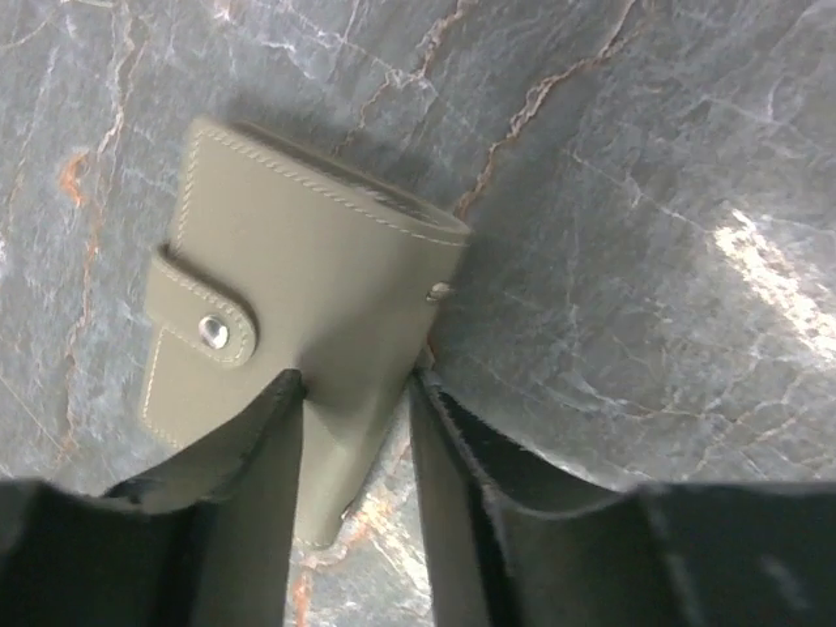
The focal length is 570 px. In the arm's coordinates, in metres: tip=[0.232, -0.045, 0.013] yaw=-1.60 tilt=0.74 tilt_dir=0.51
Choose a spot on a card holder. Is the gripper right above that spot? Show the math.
Card holder: pixel (306, 264)
Spot straight below the gripper: (358, 380)
Gap right in the picture: about -0.010 m
Gap up in the picture: about 0.032 m
Picture right, in the arm's axes = (cos(yaw), sin(yaw)) = (cos(-1.60), sin(-1.60)) = (-0.029, -1.000)
Picture up, in the arm's axes = (-sin(yaw), cos(yaw)) = (1.000, -0.029)
Move = gap right * picture right + gap up * picture up = -0.010 * (-0.029, -1.000) + 0.032 * (1.000, -0.029) = (0.032, 0.009) m
Goal = tip + move = (0.232, -0.045) + (0.032, 0.009) = (0.264, -0.036) m
Length of the move = sqrt(0.032^2 + 0.009^2) = 0.033 m
Lined up (within 0.02 m)? 0.033 >= 0.02, so no
